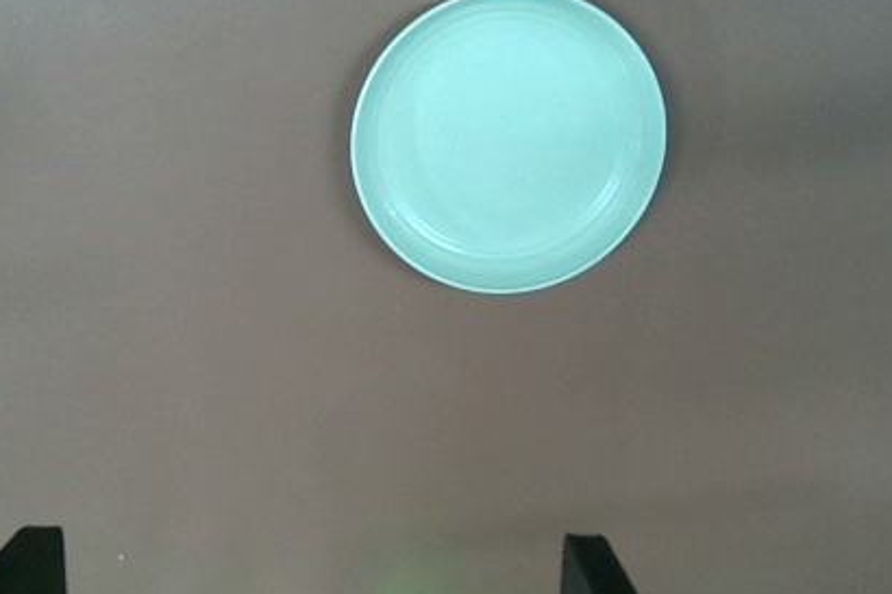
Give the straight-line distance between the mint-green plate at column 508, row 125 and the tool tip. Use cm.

42.6

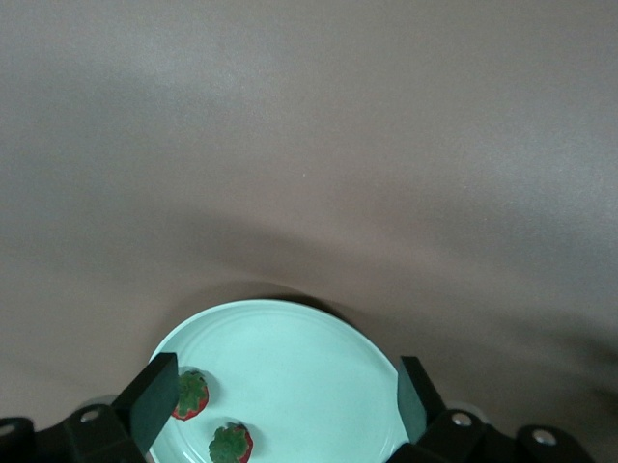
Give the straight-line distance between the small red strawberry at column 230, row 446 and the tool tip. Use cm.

15.1

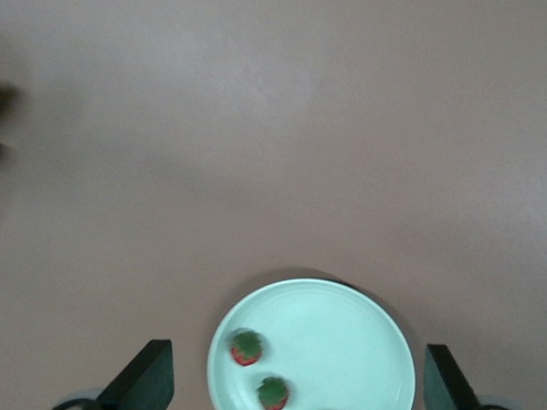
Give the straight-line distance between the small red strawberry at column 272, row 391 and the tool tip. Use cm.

28.0

